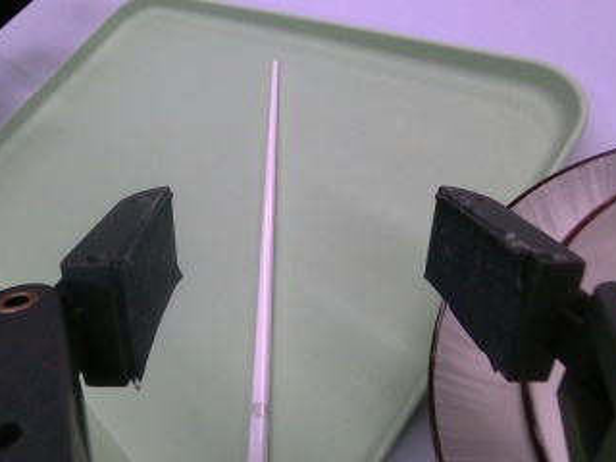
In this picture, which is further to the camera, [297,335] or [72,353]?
[297,335]

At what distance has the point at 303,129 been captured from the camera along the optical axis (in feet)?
0.793

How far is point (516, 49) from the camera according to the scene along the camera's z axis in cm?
22.8

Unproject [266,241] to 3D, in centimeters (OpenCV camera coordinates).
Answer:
(-2.1, 0.5, 21.1)

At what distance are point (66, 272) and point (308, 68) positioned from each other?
0.229 m

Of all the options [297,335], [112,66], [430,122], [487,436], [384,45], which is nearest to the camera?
[487,436]

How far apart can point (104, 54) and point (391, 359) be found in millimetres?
356

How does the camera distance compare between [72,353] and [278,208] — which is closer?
[72,353]

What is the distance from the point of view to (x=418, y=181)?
0.202m

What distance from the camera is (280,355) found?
0.183 m

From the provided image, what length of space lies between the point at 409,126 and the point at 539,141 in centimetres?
6.0

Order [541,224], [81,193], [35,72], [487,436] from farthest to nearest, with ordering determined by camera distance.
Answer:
1. [35,72]
2. [81,193]
3. [541,224]
4. [487,436]

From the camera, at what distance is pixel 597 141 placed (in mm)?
191

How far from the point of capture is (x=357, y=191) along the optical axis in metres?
0.210

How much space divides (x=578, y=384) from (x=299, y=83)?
0.747ft

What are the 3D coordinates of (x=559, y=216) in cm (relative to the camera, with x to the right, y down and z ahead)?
(9.1, -0.5, 15.8)

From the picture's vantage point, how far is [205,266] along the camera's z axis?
0.711ft

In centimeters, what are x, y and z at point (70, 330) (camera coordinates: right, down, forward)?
(-4.3, 1.8, 7.2)

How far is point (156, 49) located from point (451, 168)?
26.4 cm

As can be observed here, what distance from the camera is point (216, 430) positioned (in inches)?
6.91

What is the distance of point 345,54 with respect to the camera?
26.1 centimetres

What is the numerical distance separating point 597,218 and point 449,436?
0.073 m

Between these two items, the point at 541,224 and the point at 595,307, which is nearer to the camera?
the point at 595,307
